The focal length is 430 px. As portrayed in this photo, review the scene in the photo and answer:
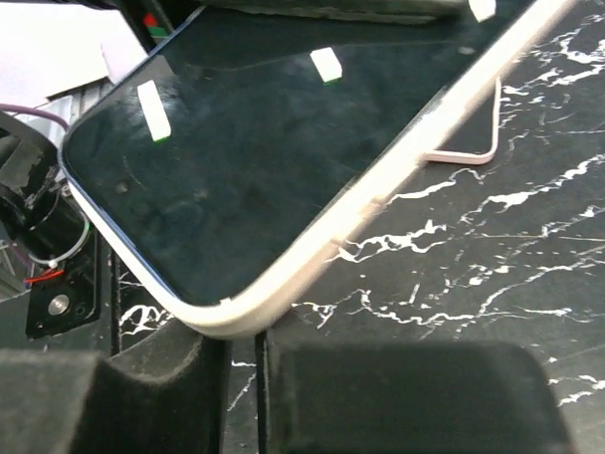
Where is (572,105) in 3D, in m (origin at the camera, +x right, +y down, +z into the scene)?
(0.245, -0.111, 0.413)

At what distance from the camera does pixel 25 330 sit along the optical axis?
1.219ft

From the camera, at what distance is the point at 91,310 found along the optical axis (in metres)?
0.367

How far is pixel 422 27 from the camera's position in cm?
10.0

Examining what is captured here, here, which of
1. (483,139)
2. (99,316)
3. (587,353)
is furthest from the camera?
(483,139)

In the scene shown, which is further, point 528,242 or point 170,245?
point 528,242

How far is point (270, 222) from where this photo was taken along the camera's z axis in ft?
0.276

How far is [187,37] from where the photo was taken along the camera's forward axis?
11.1 centimetres

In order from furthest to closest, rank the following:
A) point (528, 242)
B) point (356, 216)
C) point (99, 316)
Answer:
point (99, 316)
point (528, 242)
point (356, 216)

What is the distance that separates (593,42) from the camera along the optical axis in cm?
45.7

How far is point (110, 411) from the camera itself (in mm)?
43

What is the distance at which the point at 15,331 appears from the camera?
1.224ft

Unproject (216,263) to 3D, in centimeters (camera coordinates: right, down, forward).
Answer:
(-1.7, 0.7, 8.3)

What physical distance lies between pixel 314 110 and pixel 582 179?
349mm

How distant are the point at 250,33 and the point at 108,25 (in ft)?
1.783

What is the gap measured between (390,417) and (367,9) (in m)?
0.094

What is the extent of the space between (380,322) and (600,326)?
140 mm

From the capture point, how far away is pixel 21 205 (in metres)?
0.321

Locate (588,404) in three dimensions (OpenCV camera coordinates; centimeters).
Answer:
(17.0, 10.6, 26.9)

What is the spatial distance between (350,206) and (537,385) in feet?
0.166

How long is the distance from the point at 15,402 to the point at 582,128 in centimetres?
46.1

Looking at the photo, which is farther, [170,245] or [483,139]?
[483,139]

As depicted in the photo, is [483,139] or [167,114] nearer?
[167,114]
